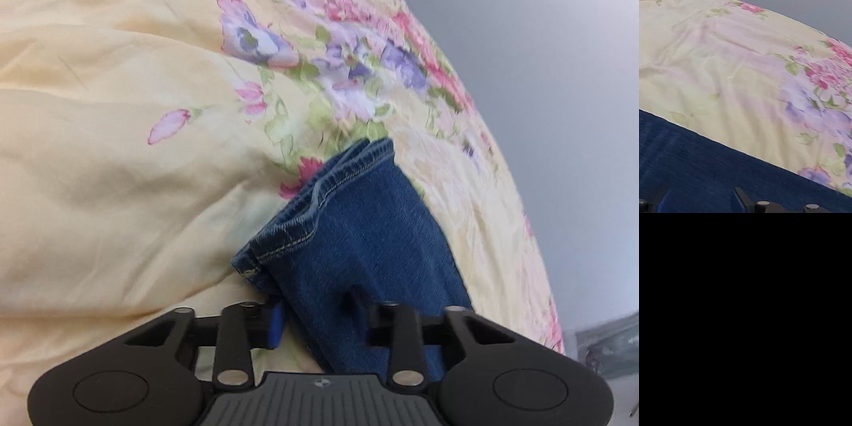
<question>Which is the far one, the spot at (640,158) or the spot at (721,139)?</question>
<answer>The spot at (721,139)</answer>
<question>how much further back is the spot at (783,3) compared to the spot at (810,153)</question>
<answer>About 1.239m</answer>
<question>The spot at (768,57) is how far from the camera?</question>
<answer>About 0.403m</answer>
